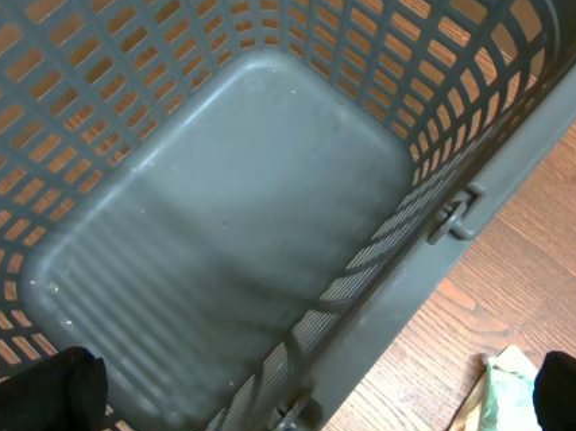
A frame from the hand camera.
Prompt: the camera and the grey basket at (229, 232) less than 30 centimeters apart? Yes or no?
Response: No

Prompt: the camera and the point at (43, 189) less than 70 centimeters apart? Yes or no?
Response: Yes

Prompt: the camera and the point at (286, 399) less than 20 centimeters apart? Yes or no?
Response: Yes

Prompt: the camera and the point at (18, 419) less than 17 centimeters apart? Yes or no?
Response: Yes

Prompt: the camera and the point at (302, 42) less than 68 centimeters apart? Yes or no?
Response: Yes

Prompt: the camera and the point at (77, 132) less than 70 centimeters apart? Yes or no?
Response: Yes

